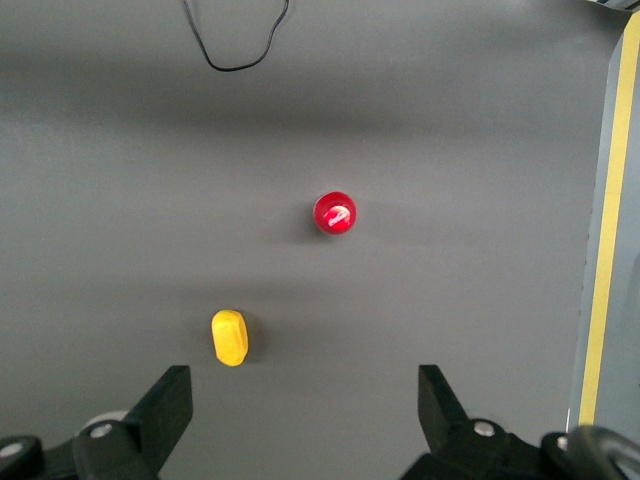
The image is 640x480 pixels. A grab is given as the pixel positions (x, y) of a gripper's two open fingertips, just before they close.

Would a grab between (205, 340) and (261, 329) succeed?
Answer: Yes

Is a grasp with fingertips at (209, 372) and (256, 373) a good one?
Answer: No

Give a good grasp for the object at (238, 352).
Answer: [[205, 335], [259, 332]]

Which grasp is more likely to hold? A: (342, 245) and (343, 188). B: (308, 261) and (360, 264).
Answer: A

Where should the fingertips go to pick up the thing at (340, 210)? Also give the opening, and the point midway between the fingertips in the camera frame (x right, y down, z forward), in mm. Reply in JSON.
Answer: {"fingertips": [[317, 236], [349, 191]], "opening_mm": 60, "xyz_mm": [9, -28, 416]}

